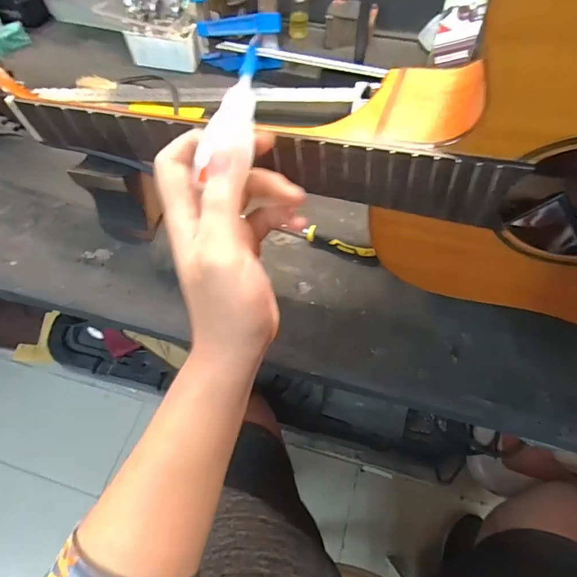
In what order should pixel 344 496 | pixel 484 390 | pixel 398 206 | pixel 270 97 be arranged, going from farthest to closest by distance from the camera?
pixel 344 496, pixel 270 97, pixel 484 390, pixel 398 206

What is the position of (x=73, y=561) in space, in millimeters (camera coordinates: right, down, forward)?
(-149, 188, 283)

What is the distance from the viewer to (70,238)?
0.480 meters

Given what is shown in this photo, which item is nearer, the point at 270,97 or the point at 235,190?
the point at 235,190

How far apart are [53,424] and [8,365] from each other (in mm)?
224

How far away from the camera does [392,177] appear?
0.973 feet

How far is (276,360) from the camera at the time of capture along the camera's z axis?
1.336 ft

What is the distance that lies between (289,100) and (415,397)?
422 mm

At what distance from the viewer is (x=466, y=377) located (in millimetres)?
397

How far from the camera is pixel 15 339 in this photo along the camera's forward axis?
4.004 feet

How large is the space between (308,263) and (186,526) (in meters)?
0.272

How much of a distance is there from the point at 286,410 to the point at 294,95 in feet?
1.681

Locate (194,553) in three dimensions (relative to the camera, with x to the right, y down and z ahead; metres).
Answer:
(-0.072, 0.203, 0.313)

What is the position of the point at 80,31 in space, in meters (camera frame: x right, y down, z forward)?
(-0.378, -0.466, 0.737)

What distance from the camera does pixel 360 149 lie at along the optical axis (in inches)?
11.47

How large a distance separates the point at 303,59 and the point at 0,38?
0.496 m

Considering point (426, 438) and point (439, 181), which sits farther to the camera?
point (426, 438)

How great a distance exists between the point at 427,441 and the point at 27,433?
1.167 metres

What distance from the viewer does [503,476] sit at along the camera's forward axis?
66.7cm

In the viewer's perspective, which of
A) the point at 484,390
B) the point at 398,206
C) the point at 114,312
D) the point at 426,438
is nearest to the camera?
the point at 398,206

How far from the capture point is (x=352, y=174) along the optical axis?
308 millimetres

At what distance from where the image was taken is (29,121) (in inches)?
16.41

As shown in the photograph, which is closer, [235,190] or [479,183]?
[235,190]
